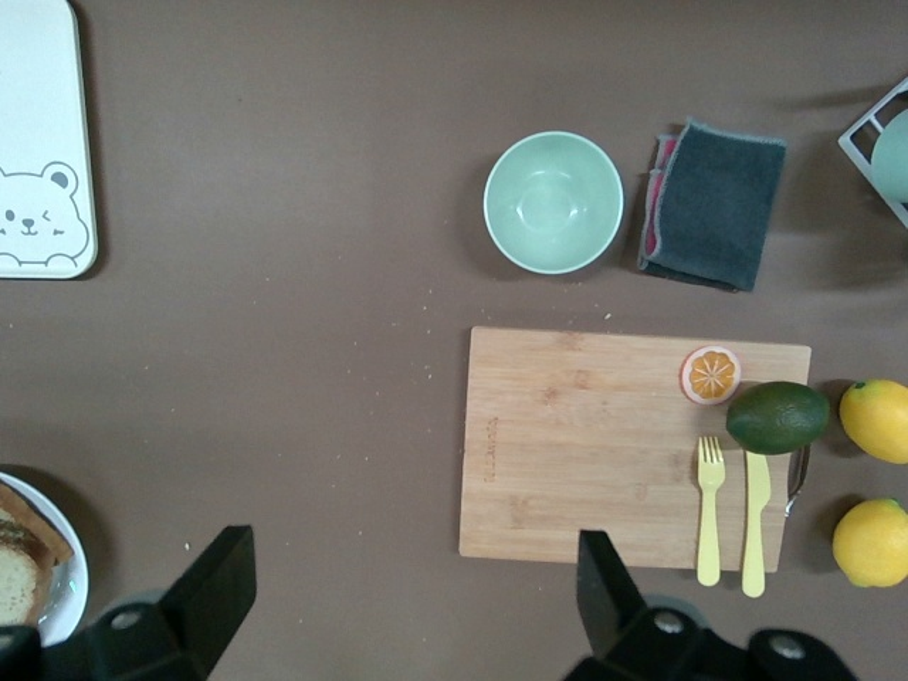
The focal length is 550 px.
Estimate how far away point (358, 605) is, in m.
0.591
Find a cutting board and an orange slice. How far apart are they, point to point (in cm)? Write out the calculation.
Cutting board: at (585, 429), depth ≈ 53.8 cm
Orange slice: at (711, 372), depth ≈ 52.2 cm
Difference in the image plane ≈ 13.0 cm
Depth difference = 53.8 - 52.2 = 1.6 cm
Total distance = sqrt(difference in the image plane^2 + depth difference^2) = sqrt(13.0^2 + 1.6^2) = 13.1 cm
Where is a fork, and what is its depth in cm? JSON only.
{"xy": [711, 467], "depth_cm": 53.0}
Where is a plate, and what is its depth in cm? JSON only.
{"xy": [67, 599], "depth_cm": 56.8}
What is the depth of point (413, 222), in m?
0.527
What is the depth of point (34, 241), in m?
0.536
